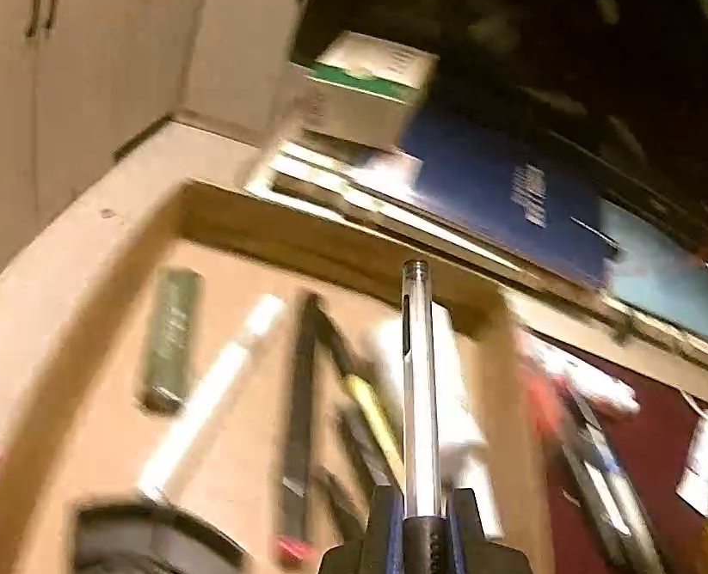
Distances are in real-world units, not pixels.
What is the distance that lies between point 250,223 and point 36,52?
96.8 centimetres

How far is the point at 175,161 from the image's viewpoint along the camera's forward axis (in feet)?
5.30

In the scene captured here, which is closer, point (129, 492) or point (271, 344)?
point (129, 492)

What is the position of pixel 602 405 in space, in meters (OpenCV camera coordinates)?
(0.159, 0.074, 0.307)

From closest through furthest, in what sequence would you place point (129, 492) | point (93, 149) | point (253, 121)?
point (129, 492)
point (93, 149)
point (253, 121)

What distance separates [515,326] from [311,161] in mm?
177

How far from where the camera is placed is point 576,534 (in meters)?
0.24

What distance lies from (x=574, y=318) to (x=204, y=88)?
5.339 ft

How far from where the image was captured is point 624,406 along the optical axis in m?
0.31

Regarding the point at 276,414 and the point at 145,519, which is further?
the point at 276,414

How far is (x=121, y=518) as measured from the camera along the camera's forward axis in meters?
0.15

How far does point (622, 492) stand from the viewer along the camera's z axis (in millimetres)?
252

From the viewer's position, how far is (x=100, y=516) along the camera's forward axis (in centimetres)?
15.1

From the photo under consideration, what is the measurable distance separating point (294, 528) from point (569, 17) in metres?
0.40

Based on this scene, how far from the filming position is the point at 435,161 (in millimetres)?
378

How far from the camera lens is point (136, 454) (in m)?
0.20

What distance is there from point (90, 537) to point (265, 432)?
97mm

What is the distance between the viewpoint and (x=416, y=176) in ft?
1.19

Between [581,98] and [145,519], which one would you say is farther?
[581,98]

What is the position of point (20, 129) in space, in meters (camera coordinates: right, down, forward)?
(-0.731, -0.366, 0.955)

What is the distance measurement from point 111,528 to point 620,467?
0.868 feet

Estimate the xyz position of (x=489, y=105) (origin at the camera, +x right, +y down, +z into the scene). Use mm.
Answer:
(110, -157, 422)

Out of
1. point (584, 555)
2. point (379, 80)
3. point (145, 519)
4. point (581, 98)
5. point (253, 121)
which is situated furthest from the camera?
point (253, 121)
